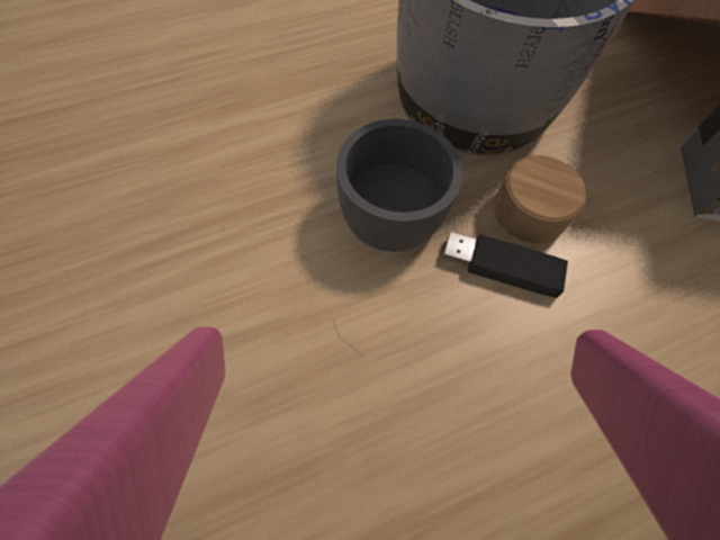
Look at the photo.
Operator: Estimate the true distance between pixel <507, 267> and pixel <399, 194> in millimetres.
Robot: 57
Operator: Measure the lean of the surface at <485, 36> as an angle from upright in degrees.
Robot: 0
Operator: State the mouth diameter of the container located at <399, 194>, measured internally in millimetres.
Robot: 44
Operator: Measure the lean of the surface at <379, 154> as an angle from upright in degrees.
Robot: 6
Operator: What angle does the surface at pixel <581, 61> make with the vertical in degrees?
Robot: 2
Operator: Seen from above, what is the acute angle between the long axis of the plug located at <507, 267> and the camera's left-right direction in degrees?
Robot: 18
